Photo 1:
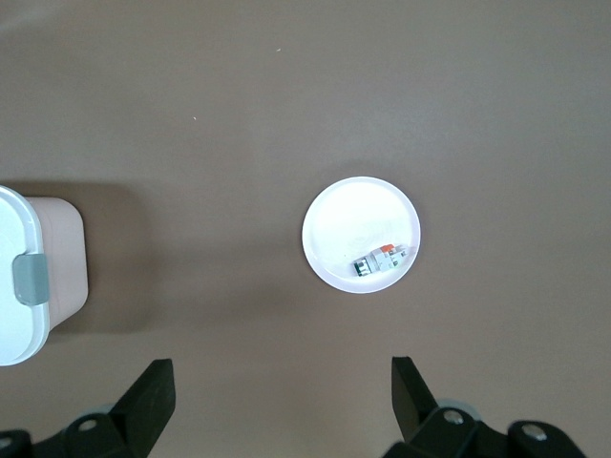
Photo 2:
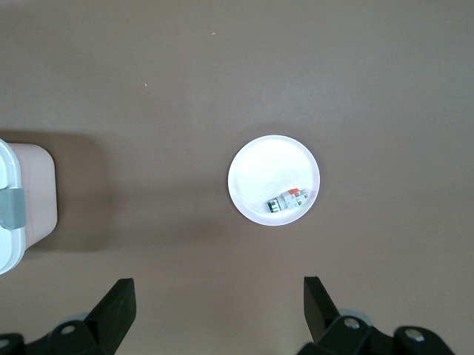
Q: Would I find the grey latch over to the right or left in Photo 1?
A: left
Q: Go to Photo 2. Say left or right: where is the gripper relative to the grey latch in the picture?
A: right
